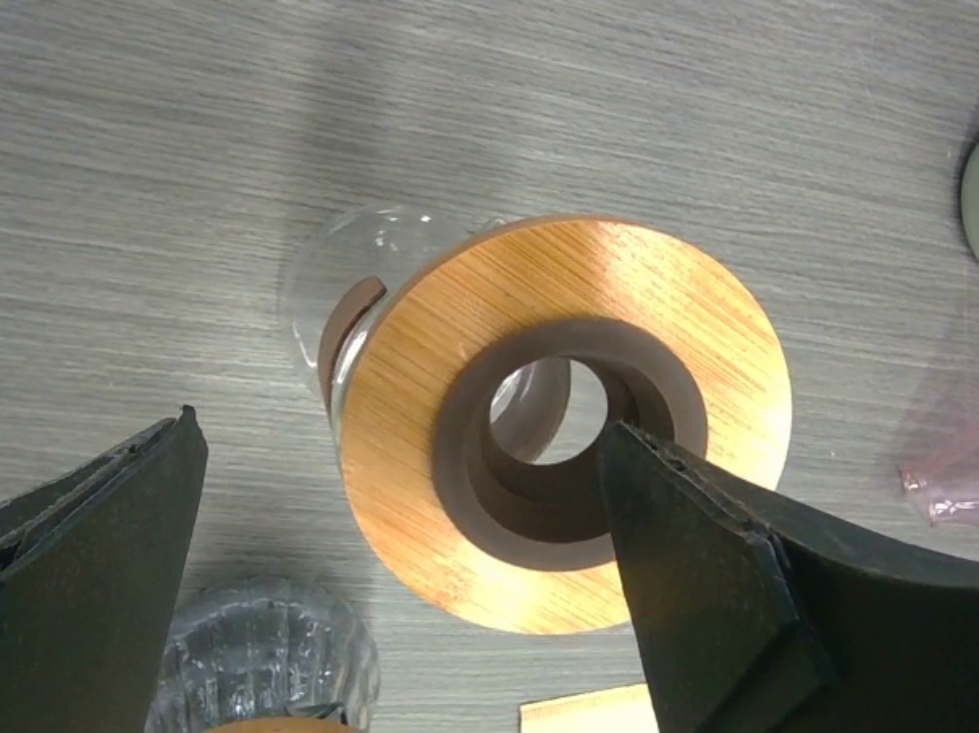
Is the arm lined up on the round wooden collar @ column 579, row 288, give or take 20 mm? (yes/no) -> no
Would the round wooden collar @ column 579, row 288 remain out ahead of the end effector after it moves 30 mm forward? (yes/no) -> no
